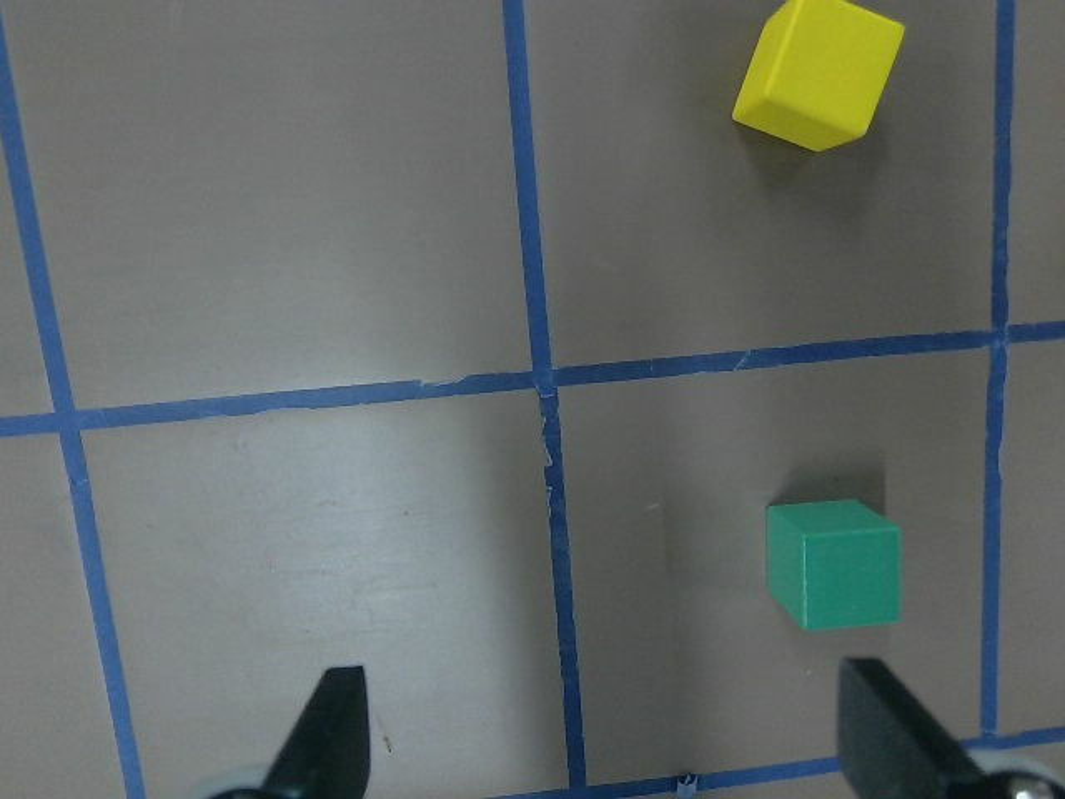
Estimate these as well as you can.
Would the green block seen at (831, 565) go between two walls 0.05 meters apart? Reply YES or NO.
NO.
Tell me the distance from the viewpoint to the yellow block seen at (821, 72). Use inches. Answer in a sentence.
From the lens, the yellow block seen at (821, 72) is about 13.0 inches away.
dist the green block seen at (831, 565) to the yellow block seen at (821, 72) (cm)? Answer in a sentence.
The estimated distance from the yellow block seen at (821, 72) to the green block seen at (831, 565) is 22.3 centimeters.
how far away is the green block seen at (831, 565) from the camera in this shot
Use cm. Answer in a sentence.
Seen from the camera, the green block seen at (831, 565) lies at a depth of 36.7 centimeters.
